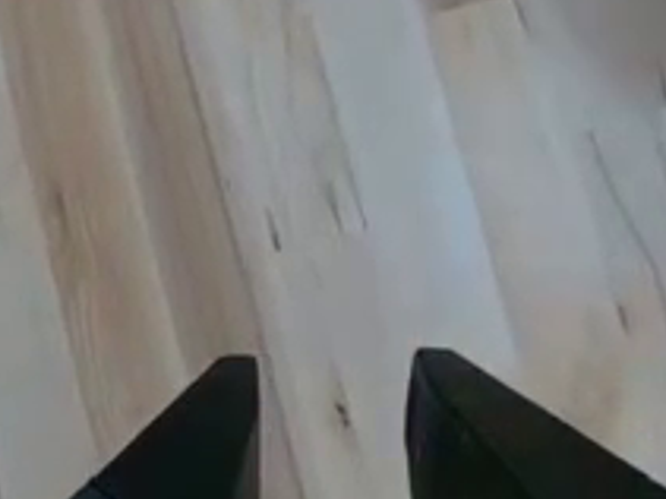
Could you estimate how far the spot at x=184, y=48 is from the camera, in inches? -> Somewhere near 16.8 in.
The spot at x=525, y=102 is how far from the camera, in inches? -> 16.8 in.
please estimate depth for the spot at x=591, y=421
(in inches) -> It's roughly 16.6 in from the lens.
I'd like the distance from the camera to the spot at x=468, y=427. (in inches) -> The spot at x=468, y=427 sits about 3.4 in away.
